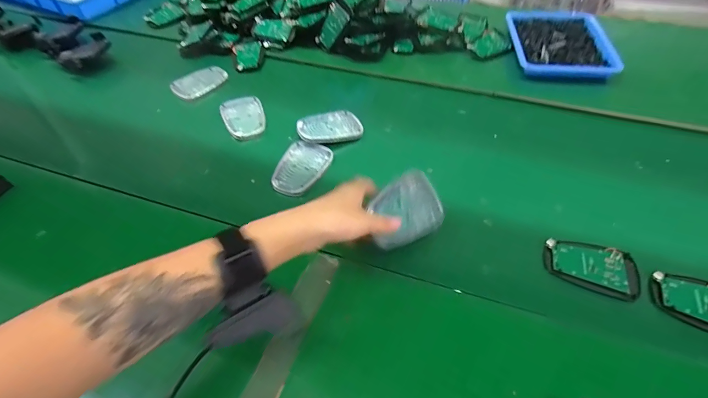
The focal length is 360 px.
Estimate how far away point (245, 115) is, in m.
0.61
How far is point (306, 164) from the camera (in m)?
0.52
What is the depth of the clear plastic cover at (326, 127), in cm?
58.3
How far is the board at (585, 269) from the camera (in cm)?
41.9
